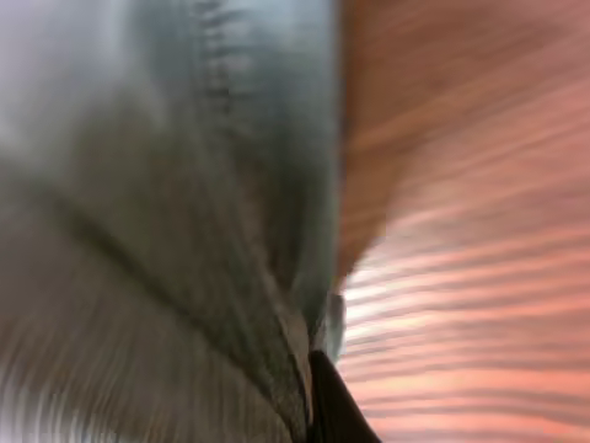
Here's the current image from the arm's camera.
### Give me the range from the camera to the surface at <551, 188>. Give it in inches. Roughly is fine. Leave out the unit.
4

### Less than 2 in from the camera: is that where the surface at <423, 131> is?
No

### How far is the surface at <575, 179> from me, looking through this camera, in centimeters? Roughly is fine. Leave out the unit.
11

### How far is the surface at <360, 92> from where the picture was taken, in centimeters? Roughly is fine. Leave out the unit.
12

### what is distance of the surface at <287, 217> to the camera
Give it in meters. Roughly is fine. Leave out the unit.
0.15

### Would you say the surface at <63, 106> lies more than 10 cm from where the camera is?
Yes

